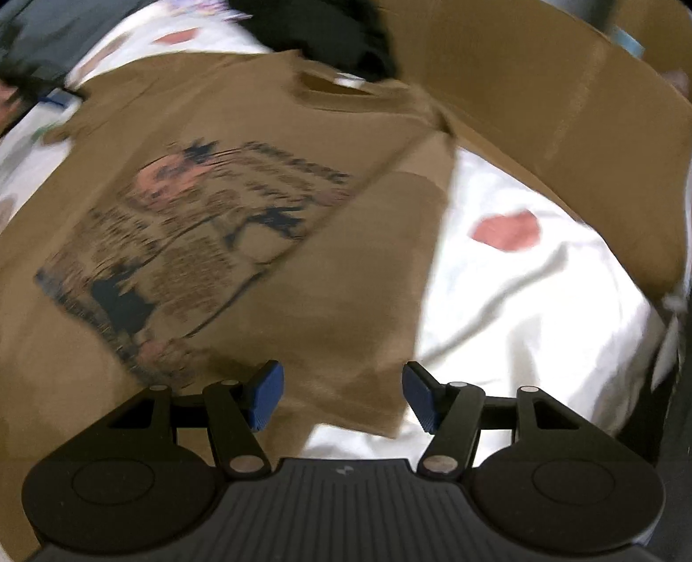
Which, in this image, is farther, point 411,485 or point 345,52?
point 345,52

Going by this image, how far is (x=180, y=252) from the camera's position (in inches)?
9.56

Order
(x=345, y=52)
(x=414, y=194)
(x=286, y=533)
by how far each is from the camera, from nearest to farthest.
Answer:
1. (x=286, y=533)
2. (x=414, y=194)
3. (x=345, y=52)

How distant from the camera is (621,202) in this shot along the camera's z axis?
0.271 m

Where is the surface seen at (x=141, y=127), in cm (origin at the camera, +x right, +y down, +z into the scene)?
(-25.0, -19.0, 31.5)

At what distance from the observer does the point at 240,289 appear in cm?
22.8

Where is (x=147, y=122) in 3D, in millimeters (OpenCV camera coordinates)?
(-246, -199, 320)

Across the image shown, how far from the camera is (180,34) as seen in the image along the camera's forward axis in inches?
15.76

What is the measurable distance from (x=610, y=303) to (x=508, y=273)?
0.383 ft

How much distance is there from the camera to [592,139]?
26.8 cm

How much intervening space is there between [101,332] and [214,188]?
0.527ft

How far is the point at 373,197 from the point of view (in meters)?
0.262

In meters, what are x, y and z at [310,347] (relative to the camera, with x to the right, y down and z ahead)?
(-0.022, 0.042, 0.205)

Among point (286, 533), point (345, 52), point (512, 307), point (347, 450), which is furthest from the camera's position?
point (345, 52)

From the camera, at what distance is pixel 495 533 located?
1.42 inches

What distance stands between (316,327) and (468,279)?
12.2 centimetres

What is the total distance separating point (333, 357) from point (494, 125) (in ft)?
1.208

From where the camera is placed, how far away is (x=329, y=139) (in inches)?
12.31

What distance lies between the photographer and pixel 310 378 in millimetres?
193

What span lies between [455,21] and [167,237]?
42.7 centimetres

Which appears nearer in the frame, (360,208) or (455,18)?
(360,208)

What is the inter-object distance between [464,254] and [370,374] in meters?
0.128
